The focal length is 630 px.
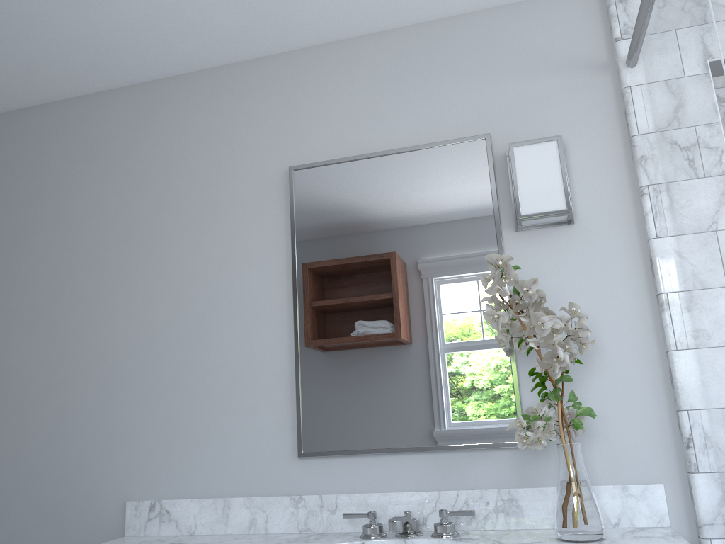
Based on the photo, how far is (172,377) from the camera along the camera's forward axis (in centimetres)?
216

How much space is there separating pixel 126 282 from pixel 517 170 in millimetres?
1431

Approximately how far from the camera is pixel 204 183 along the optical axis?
7.55 ft

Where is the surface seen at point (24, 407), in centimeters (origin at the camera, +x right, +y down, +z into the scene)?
(-124, 50, 229)

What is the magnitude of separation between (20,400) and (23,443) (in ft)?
0.52

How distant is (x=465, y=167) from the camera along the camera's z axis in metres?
2.02

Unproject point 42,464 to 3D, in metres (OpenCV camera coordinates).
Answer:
(-1.13, 0.68, 2.22)

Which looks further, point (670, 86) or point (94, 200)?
point (670, 86)

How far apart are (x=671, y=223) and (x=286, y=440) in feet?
9.81

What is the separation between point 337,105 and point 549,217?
2.80 ft

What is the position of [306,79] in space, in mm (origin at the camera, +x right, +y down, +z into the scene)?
(-205, -699, 2283)

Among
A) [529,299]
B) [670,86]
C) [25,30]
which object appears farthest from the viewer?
[670,86]

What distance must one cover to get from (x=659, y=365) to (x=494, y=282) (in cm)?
61

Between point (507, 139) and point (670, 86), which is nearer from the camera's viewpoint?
point (507, 139)

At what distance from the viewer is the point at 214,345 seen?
215cm

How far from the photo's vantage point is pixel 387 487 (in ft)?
6.21

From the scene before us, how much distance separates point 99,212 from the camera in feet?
7.86

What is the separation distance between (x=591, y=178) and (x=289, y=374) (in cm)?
114

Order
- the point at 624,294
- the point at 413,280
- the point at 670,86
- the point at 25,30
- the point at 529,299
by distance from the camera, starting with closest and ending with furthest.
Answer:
1. the point at 529,299
2. the point at 624,294
3. the point at 413,280
4. the point at 25,30
5. the point at 670,86

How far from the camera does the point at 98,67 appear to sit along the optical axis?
2363mm

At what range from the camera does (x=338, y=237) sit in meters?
2.09

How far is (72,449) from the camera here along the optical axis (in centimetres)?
220

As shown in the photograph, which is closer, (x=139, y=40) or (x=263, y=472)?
(x=263, y=472)
